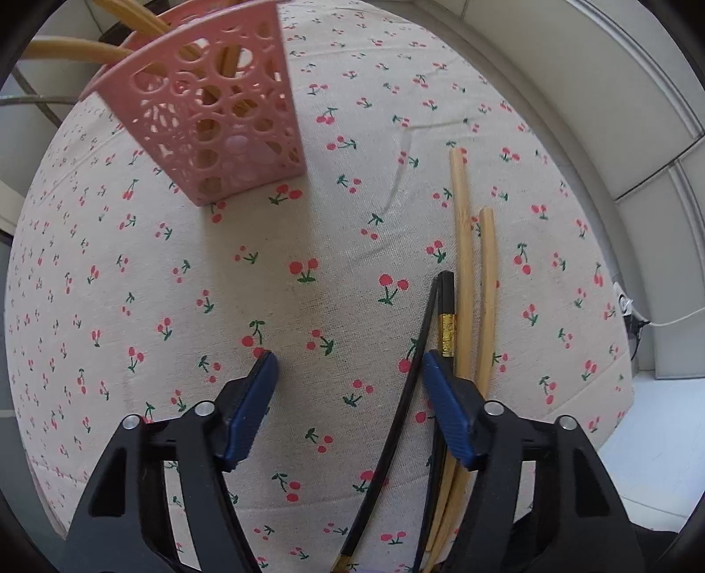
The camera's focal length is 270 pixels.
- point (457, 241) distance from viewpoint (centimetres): 13
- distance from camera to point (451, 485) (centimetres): 11
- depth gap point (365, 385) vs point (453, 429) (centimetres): 4
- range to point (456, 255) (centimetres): 13
